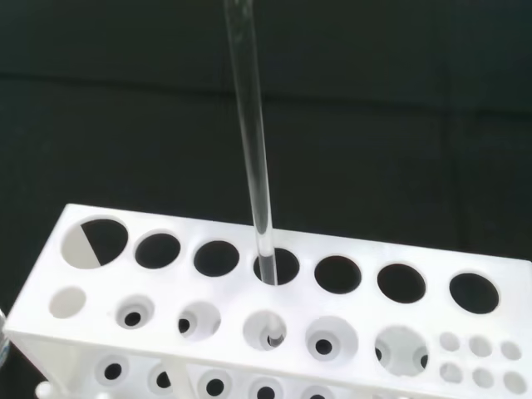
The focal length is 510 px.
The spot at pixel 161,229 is 8.8 centimetres above the table.
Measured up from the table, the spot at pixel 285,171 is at 0.0 centimetres.
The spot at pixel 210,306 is 8.6 centimetres above the table.
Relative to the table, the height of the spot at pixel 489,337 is 8.8 centimetres.
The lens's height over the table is 28.9 centimetres.
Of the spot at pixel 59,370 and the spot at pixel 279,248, the spot at pixel 279,248 is higher.
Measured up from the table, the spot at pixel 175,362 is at 7.9 centimetres.
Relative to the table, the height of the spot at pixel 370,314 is 8.8 centimetres.
